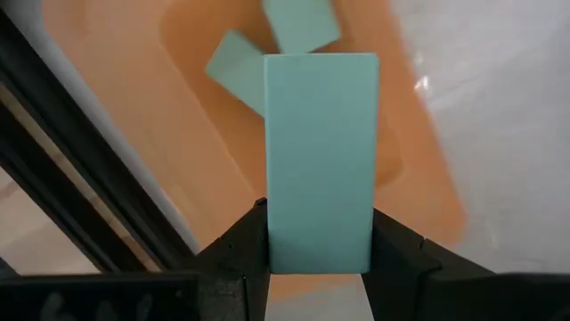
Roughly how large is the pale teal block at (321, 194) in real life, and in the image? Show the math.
True span ≈ 5.9 cm
Edge pixels: (321, 54), (321, 273)
Span in pixels = 273 - 54 = 219 px
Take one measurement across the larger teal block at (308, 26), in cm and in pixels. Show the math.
True span ≈ 3.3 cm
Edge pixels: (272, 26), (337, 26)
Span in pixels = 337 - 272 = 65 px
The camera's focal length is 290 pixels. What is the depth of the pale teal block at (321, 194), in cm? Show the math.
Depth = focal length · true span / span in pixels = 290 · 5.9 / 219 = 7.8 cm
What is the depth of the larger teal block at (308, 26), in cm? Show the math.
Depth = focal length · true span / span in pixels = 290 · 3.3 / 65 = 14.7 cm
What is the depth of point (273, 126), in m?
0.07
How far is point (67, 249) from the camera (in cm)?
24.6
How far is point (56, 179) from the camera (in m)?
0.22
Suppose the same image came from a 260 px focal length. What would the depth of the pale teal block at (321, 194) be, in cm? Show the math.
Depth = focal length · true span / span in pixels = 260 · 5.9 / 219 = 7.0 cm
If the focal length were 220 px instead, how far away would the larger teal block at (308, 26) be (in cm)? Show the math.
Depth = focal length · true span / span in pixels = 220 · 3.3 / 65 = 11.2 cm
